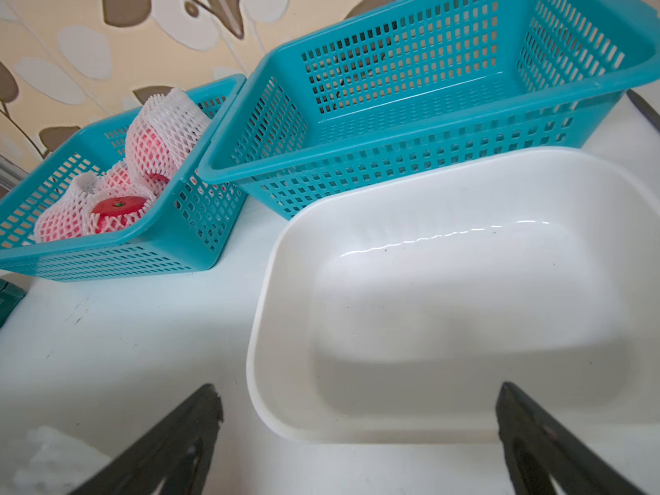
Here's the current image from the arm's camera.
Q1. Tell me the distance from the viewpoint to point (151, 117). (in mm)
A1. Roughly 350 millimeters from the viewpoint.

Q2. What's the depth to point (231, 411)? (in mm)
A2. Its depth is about 232 millimeters.

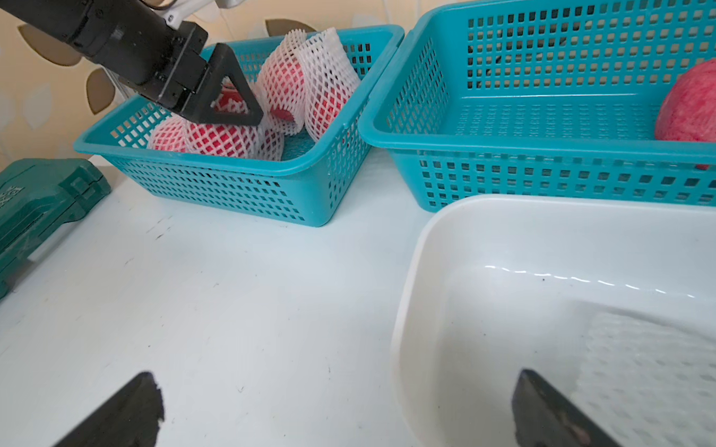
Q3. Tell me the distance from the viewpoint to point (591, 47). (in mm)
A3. Roughly 383 millimeters from the viewpoint.

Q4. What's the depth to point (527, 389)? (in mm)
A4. Its depth is about 103 millimeters.

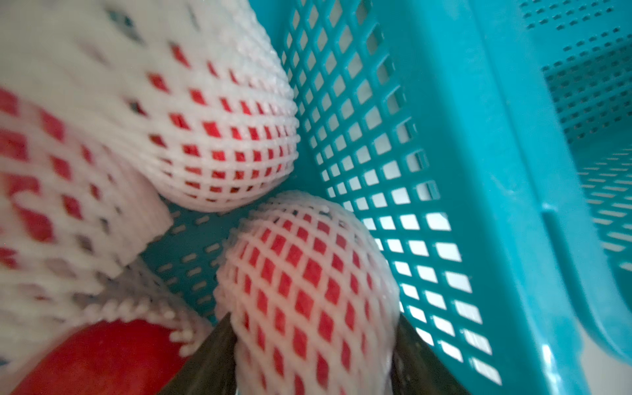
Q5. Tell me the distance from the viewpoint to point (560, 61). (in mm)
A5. Roughly 196 millimeters from the viewpoint.

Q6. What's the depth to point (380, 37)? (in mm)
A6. Its depth is about 76 millimeters.

